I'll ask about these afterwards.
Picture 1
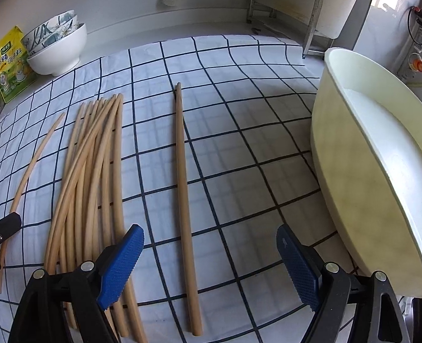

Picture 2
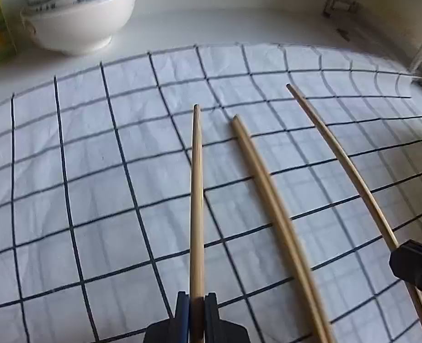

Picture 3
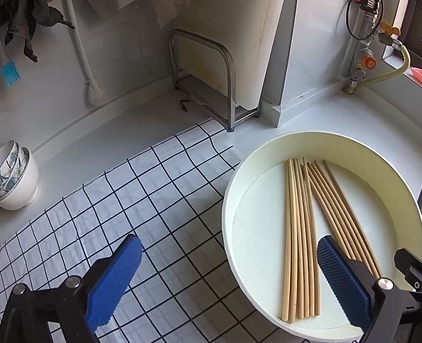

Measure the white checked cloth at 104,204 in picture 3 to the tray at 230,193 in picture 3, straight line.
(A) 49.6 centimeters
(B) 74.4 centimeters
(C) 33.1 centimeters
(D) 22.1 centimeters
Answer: (D) 22.1 centimeters
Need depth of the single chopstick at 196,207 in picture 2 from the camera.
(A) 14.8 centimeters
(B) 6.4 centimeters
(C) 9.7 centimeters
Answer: (A) 14.8 centimeters
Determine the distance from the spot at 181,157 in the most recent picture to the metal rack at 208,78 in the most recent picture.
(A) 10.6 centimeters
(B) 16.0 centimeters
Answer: (B) 16.0 centimeters
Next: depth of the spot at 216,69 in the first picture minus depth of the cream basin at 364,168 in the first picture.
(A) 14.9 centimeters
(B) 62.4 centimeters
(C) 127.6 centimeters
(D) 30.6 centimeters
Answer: (A) 14.9 centimeters
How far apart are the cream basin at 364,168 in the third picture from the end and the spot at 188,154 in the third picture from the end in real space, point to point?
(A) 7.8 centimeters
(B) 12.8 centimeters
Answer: (B) 12.8 centimeters
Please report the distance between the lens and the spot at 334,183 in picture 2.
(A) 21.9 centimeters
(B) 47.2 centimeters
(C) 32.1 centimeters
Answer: (A) 21.9 centimeters
